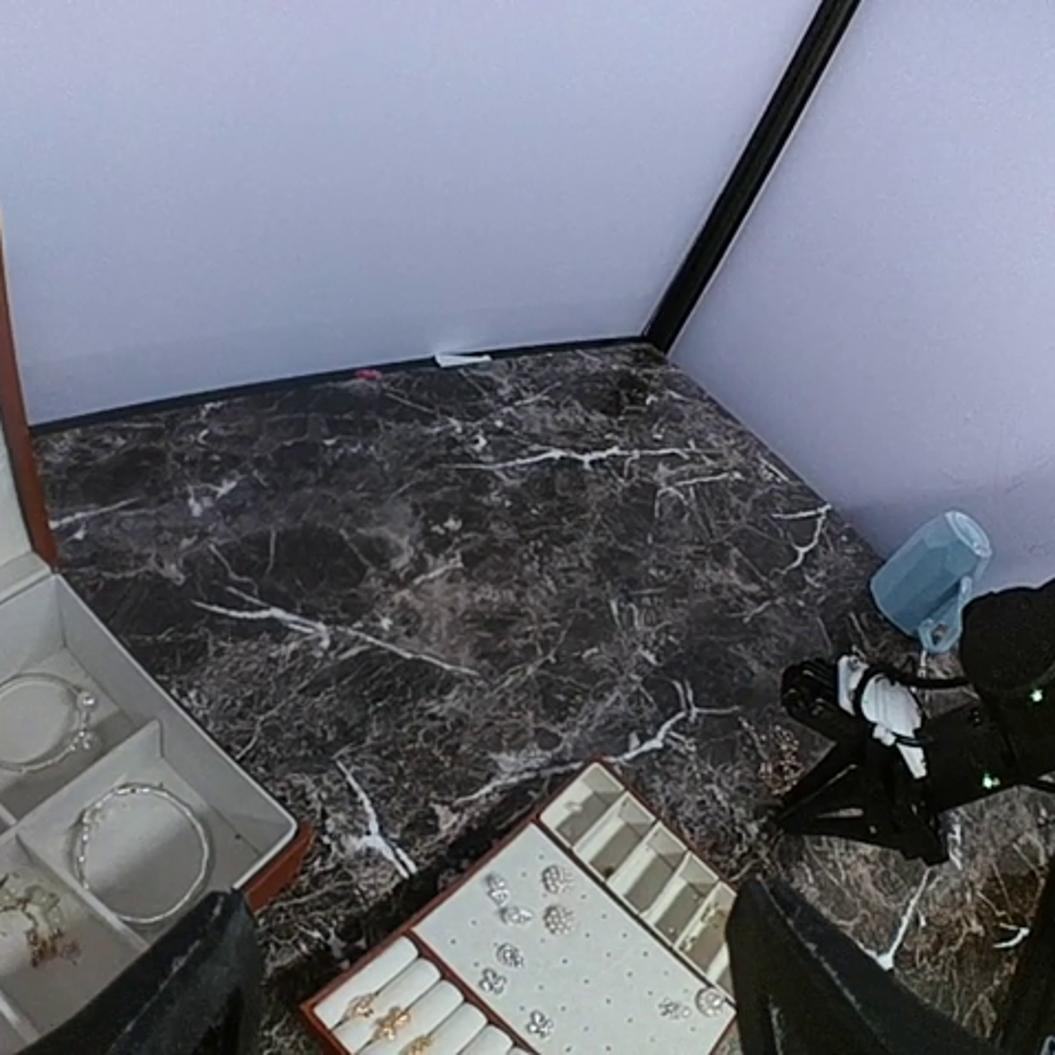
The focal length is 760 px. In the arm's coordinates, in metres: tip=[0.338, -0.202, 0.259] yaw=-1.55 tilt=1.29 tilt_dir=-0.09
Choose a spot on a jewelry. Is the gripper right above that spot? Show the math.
Jewelry: at (82, 702)
Where the gripper would land: below the picture
Error right in the picture ≈ -0.124 m
Error up in the picture ≈ 0.154 m
Picture right, in the arm's axes = (cos(yaw), sin(yaw)) = (cos(-1.55), sin(-1.55)) = (0.021, -1.000)
Picture up, in the arm's axes = (-sin(yaw), cos(yaw)) = (1.000, 0.021)
Move = error right × picture right + error up × picture up = -0.124 × (0.021, -1.000) + 0.154 × (1.000, 0.021) = (0.151, 0.127) m
Goal = tip + move = (0.338, -0.202) + (0.151, 0.127) = (0.489, -0.075) m
Length of the move = √(0.151² + 0.127²) = 0.197 m
Lined up (within 0.02 m)? 0.197 ≥ 0.02, so no
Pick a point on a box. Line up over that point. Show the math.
Box: at (574, 944)
Where the gripper would land: below the picture
Error right in the picture ≈ 0.124 m
Error up in the picture ≈ 0.074 m
Picture right, in the arm's axes = (cos(yaw), sin(yaw)) = (cos(-1.55), sin(-1.55)) = (0.021, -1.000)
Picture up, in the arm's axes = (-sin(yaw), cos(yaw)) = (1.000, 0.021)
Move = error right × picture right + error up × picture up = 0.124 × (0.021, -1.000) + 0.074 × (1.000, 0.021) = (0.077, -0.122) m
Goal = tip + move = (0.338, -0.202) + (0.077, -0.122) = (0.415, -0.324) m
Length of the move = √(0.077² + (-0.122)²) = 0.144 m
Already lined up (within 0.02 m)? 0.144 ≥ 0.02, so no
